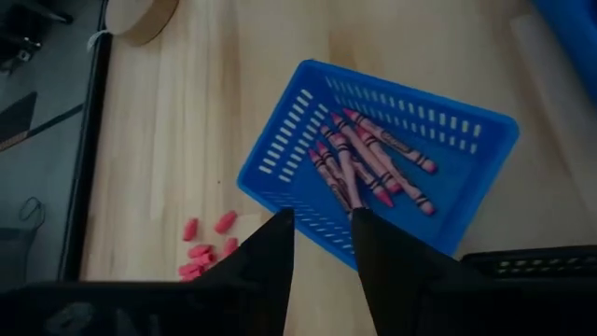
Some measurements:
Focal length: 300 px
fingers to the blue tray near x=374, y=160 forward along the gripper's pointing direction: 127 millimeters.
the blue tray near x=374, y=160 offset from gripper (L/R): Right 47 millimeters.
